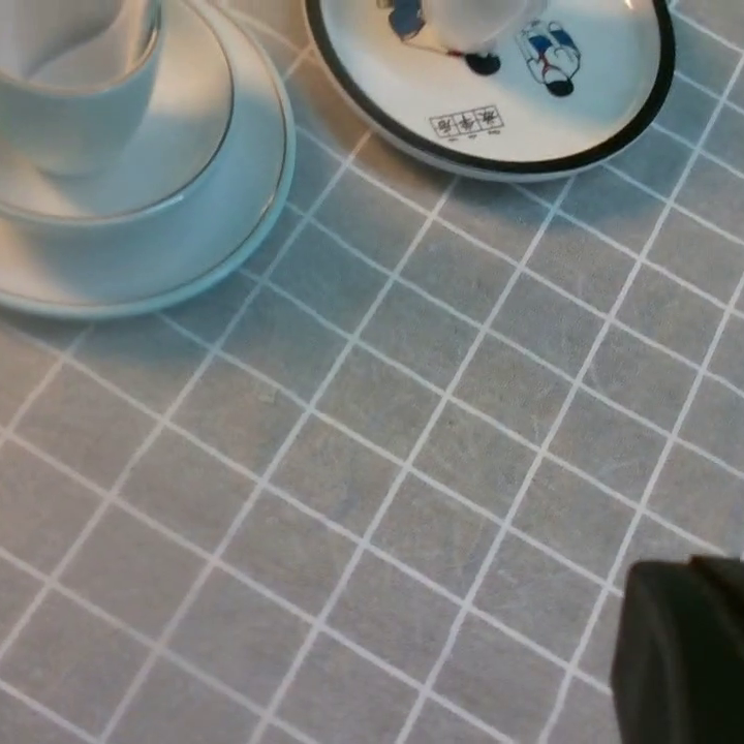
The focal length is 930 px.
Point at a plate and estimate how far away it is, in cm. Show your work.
Position in the image: (517, 115)
Opposite edges: (341, 90), (668, 90)
Apparent size = 668 - 341 = 327 px
True size: about 16.5 cm
Depth = focal length * true size / apparent size = 930 * 16.5 / 327 = 46.9 cm
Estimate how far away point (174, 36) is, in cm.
41.5
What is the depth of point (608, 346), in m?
0.44
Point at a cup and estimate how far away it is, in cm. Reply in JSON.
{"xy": [62, 53], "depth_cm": 35.5}
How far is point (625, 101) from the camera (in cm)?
47.2
